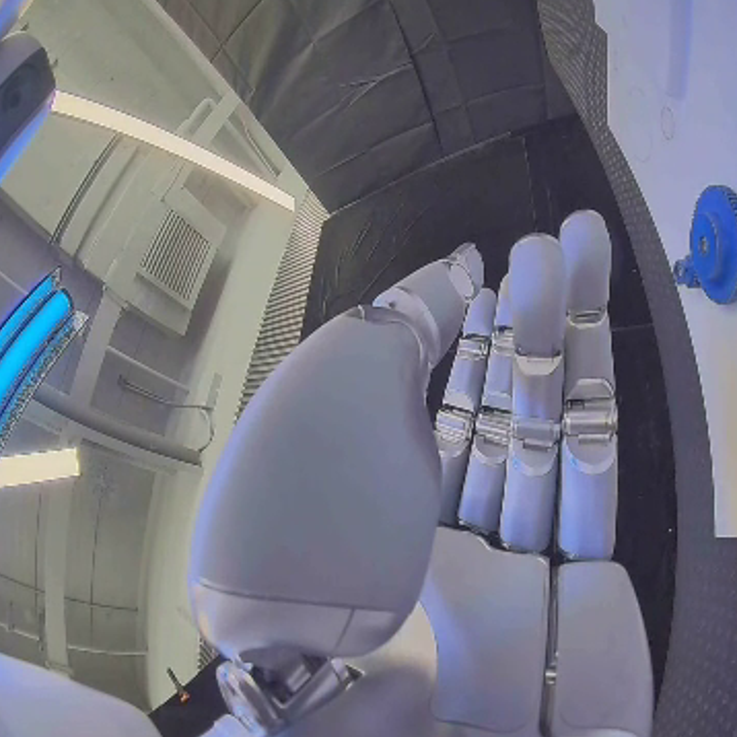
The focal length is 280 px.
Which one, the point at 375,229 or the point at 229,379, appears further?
the point at 229,379

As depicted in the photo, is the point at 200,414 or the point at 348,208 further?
the point at 200,414

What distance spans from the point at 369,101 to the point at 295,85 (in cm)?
34.3

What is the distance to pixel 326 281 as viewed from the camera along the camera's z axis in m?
1.304

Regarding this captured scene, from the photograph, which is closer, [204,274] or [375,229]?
[375,229]

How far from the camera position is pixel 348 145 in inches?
47.34

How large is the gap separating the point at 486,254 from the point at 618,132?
701 millimetres

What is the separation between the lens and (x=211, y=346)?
189.8 centimetres

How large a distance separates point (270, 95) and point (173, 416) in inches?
72.69

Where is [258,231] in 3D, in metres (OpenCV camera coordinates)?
(-0.923, -0.893, 2.118)

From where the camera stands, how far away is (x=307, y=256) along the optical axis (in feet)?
4.810

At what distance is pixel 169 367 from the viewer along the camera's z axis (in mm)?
1807

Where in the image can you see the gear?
(721,241)

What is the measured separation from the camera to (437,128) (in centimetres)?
106.7

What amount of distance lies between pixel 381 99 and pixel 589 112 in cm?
100.7

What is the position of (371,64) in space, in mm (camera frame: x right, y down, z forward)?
(-17, -1002, 895)

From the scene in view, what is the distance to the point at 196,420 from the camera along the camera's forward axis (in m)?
1.744

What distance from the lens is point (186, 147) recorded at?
1.167 metres
